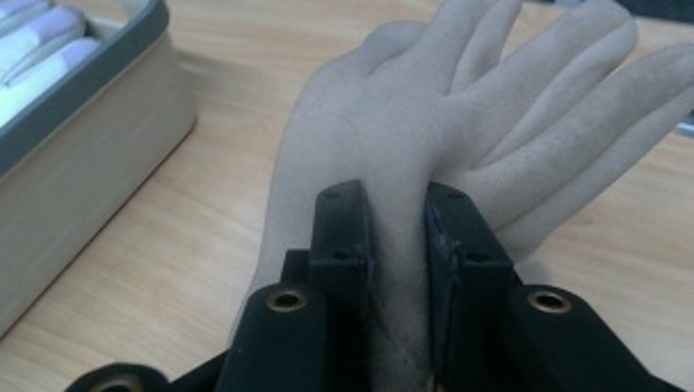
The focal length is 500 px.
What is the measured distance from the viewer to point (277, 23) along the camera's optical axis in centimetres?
39.2

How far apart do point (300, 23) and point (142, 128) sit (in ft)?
0.550

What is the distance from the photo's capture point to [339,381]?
7.9 centimetres

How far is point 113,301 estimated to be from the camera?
0.250 meters

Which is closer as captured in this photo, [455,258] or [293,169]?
[455,258]

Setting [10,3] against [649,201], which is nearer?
[649,201]

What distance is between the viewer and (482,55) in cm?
14.6

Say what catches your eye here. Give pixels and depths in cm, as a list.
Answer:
- beige glove (494, 99): 12.9 cm

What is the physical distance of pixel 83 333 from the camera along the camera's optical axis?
9.44 inches

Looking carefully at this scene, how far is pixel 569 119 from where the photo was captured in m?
0.129

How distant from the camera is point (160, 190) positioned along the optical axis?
294mm

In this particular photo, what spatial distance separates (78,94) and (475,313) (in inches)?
8.65

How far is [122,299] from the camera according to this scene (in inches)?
9.84

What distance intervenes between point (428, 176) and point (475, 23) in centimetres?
6.7

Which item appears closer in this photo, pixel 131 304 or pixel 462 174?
pixel 462 174

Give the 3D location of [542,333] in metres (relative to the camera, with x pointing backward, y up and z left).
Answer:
(-0.062, -0.017, -0.025)

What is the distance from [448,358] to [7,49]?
0.305m

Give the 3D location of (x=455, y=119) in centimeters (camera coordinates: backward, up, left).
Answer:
(-12.1, 1.9, -2.6)
